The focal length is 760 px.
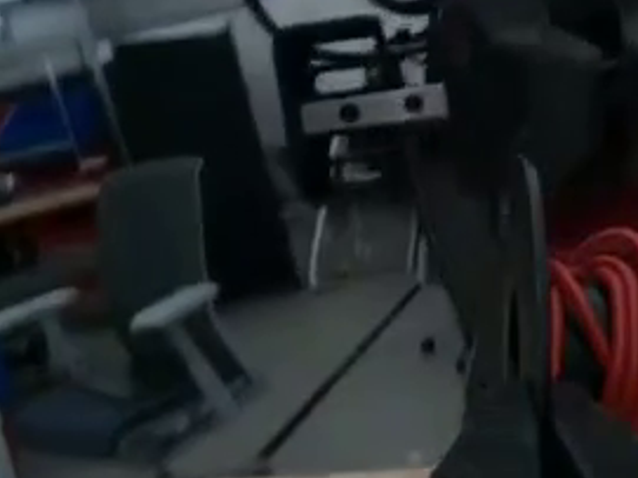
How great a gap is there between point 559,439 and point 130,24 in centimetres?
556.3

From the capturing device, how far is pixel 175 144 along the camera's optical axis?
419.7cm

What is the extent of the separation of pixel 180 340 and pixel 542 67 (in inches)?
72.86

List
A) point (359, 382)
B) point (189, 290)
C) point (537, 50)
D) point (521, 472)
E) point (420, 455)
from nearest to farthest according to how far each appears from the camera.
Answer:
point (521, 472), point (537, 50), point (189, 290), point (420, 455), point (359, 382)

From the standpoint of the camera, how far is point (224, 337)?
2.119m

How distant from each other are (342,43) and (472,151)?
0.052 meters

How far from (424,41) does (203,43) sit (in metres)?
4.199

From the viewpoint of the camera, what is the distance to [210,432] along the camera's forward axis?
2.103 m

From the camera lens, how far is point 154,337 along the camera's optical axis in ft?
6.620

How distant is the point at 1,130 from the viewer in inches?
184.79

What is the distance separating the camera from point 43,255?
389.4cm

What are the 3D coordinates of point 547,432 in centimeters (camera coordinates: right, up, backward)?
(2.6, -2.2, -8.4)

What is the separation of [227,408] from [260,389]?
169 millimetres

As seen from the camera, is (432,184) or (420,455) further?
(420,455)

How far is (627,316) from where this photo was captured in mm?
122

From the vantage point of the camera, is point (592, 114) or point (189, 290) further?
point (189, 290)

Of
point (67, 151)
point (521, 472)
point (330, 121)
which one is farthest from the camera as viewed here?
point (67, 151)

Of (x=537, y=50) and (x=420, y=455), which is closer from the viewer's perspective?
(x=537, y=50)

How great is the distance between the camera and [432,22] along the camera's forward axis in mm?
233

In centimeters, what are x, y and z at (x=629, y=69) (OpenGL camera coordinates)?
(6.8, 3.8, -16.0)

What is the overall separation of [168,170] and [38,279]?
4.225 feet

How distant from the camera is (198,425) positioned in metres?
2.078

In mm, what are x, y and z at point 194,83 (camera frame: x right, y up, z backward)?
(-616, 800, -4240)
